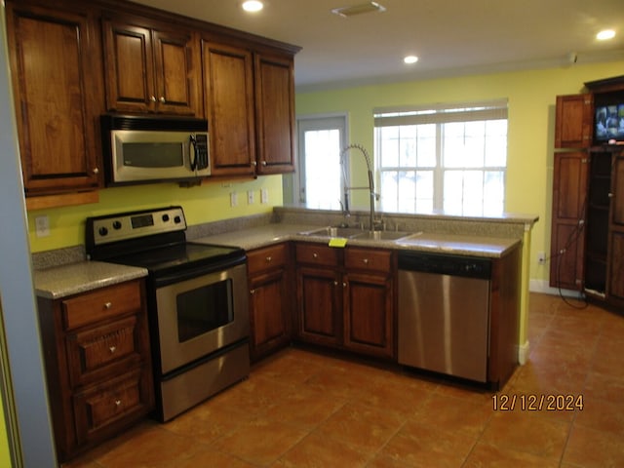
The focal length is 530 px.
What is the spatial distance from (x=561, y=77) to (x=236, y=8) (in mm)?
3359

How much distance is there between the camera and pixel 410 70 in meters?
5.52

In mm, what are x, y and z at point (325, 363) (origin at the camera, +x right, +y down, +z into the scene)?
(91, 897, 3668)

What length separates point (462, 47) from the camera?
14.1 ft

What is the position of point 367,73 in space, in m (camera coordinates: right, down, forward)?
(0.59, -1.71, 5.64)

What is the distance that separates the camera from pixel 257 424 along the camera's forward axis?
288 cm

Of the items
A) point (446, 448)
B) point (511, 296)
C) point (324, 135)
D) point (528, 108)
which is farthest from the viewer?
point (324, 135)

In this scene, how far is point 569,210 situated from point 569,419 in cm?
263

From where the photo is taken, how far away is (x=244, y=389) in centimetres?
329

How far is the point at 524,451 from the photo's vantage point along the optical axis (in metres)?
2.56

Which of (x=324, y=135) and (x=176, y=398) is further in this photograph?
(x=324, y=135)

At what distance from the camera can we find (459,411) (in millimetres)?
2967

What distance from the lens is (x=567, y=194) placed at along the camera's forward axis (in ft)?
16.1

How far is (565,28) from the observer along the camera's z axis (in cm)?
374

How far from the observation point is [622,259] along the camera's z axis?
443 centimetres

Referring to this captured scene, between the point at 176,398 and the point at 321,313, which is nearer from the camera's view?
the point at 176,398

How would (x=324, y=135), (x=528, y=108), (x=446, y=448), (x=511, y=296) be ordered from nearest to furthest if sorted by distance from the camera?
(x=446, y=448) → (x=511, y=296) → (x=528, y=108) → (x=324, y=135)

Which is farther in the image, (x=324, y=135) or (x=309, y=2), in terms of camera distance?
(x=324, y=135)

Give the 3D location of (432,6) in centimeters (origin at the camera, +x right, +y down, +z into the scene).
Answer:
(70, -133, 309)

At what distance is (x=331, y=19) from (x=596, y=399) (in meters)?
2.78

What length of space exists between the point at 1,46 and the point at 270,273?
2806mm

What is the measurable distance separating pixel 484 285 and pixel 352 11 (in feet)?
5.84

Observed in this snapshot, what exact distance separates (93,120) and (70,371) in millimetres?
1282
